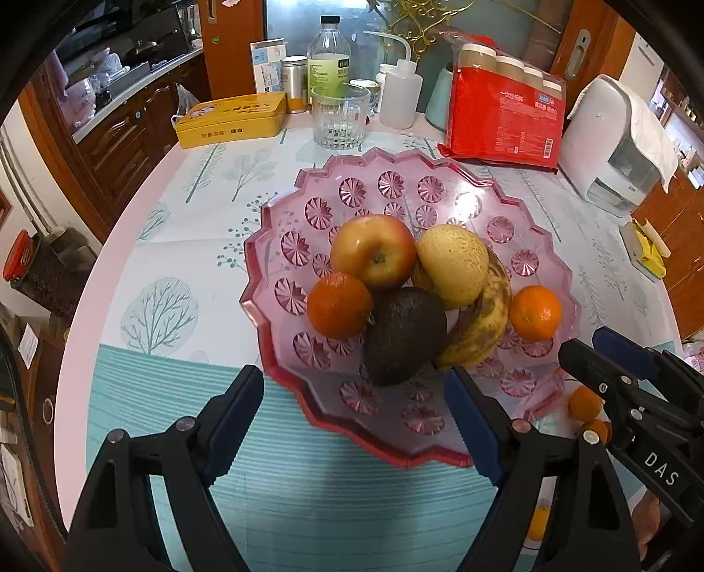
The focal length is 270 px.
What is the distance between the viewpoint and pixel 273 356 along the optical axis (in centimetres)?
14.5

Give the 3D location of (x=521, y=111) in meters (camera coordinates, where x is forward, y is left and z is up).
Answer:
(0.291, -0.275, 0.302)

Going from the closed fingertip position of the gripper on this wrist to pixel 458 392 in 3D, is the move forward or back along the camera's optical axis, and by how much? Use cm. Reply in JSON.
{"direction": "back", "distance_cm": 3.4}

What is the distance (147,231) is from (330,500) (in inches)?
13.88

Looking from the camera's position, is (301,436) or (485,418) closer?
(485,418)

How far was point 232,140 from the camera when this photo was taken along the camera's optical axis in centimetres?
35.6

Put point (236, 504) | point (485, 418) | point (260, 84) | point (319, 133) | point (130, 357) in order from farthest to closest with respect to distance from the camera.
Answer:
point (260, 84) → point (319, 133) → point (130, 357) → point (236, 504) → point (485, 418)

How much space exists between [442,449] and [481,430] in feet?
0.21

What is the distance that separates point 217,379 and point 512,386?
23.4 centimetres

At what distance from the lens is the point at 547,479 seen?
167 millimetres

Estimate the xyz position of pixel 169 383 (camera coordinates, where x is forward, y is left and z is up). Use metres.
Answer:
(0.190, 0.158, -0.075)

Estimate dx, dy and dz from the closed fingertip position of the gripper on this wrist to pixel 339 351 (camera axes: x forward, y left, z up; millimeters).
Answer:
(58, 7, -3)

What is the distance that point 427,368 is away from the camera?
0.20m

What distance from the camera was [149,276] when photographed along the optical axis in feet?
0.77

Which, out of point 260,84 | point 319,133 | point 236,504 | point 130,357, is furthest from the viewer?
point 260,84

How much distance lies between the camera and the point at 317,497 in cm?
16.3

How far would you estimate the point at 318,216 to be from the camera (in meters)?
0.23

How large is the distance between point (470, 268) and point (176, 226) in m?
0.32

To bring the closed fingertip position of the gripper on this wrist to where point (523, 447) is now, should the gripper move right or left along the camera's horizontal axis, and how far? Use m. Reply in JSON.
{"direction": "right", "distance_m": 0.052}

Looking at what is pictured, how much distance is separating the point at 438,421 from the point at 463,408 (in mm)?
72

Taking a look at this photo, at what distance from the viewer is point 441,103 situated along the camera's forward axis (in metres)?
0.38

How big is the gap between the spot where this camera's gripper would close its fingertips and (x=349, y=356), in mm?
60

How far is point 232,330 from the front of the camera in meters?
0.22

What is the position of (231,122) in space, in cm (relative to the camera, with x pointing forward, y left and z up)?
(33.0, 18.8, 27.8)

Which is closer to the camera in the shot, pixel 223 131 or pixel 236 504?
pixel 236 504

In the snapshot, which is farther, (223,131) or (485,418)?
(223,131)

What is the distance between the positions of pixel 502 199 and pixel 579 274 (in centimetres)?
19.7
